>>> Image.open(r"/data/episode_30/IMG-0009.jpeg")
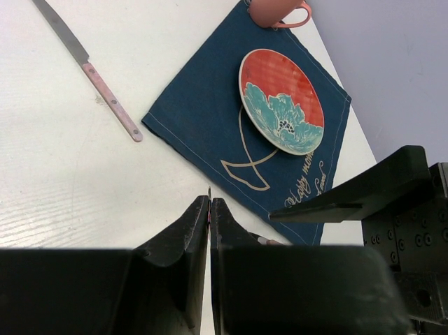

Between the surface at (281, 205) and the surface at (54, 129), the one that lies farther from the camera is the surface at (281, 205).
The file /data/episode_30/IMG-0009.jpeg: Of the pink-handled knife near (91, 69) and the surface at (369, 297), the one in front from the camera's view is the surface at (369, 297).
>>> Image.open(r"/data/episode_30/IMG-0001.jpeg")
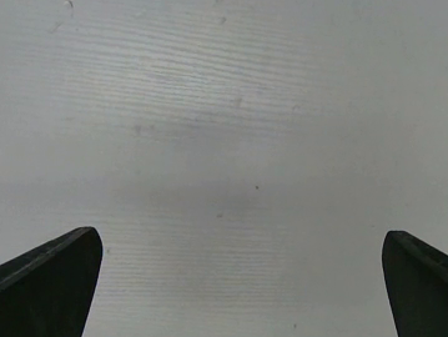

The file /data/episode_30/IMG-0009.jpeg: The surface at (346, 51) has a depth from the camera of 73.9 cm.
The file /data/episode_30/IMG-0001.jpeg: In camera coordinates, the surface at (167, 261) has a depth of 31.8 cm.
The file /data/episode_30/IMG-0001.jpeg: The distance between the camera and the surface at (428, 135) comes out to 31.6 cm.
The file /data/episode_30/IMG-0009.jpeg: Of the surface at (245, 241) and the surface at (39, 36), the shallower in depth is the surface at (245, 241).
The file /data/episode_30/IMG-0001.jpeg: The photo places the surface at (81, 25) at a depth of 30.1 cm.
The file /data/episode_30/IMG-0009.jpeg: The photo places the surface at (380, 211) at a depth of 19.8 cm.
